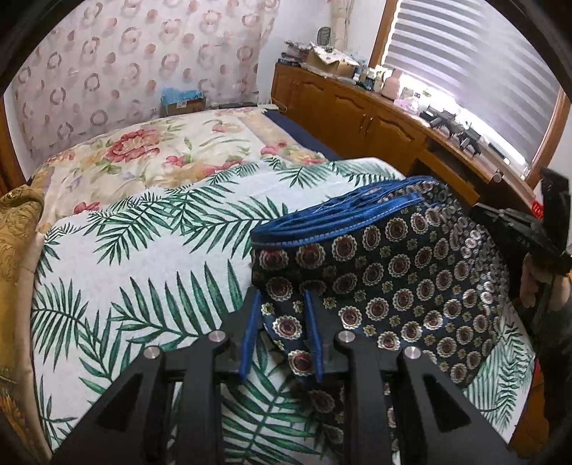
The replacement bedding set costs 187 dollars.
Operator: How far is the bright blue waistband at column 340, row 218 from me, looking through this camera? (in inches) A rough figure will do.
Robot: 5 inches
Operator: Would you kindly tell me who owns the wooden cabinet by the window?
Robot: Sorry, the photo can't show that.
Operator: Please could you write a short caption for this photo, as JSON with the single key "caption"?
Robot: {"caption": "A dark patterned garment with a blue waistband held over a leaf-print bed sheet"}
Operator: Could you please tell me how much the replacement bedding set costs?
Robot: The replacement bedding set costs 187 dollars.
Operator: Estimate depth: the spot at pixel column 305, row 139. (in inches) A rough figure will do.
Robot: 38 inches
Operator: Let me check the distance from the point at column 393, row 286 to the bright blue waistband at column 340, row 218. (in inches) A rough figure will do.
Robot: 3 inches
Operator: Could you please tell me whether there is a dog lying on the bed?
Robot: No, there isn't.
